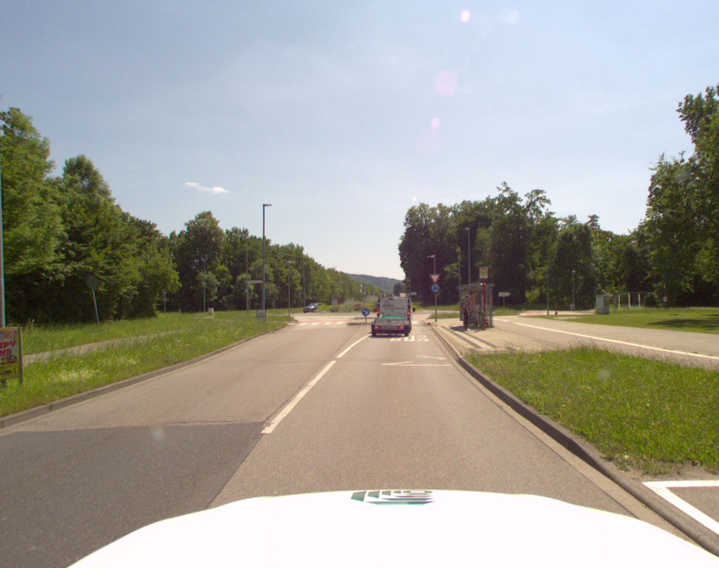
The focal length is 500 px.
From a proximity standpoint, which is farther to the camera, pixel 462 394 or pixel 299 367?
pixel 299 367

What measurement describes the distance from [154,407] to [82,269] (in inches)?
900

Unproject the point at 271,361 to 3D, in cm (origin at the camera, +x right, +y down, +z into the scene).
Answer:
(-244, 219, 1420)

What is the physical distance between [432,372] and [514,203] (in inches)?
2699

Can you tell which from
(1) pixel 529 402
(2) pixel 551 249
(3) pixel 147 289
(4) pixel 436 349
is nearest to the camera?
(1) pixel 529 402

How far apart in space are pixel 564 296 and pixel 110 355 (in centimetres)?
6850

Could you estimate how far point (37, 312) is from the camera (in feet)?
89.7

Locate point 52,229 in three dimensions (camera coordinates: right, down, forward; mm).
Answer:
(-13951, -2418, 23696)

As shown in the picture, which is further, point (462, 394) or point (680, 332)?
point (680, 332)

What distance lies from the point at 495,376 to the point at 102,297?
30.1 metres

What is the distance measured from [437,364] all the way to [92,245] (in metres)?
24.4

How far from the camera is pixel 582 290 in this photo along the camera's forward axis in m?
70.9

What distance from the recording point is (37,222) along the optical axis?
23615 mm

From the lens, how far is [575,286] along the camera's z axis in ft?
229

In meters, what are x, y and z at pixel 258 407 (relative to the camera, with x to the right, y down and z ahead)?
(-1.49, 1.84, 7.54)

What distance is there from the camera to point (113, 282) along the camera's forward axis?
1197 inches

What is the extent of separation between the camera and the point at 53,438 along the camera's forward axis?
632cm

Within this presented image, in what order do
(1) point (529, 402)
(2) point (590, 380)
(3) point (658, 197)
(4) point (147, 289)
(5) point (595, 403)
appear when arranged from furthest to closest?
(4) point (147, 289), (3) point (658, 197), (2) point (590, 380), (1) point (529, 402), (5) point (595, 403)

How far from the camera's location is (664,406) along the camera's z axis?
598 centimetres

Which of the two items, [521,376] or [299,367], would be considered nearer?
[521,376]

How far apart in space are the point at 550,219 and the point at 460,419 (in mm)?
77493

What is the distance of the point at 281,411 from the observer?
23.1ft

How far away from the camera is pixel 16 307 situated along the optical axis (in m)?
29.1
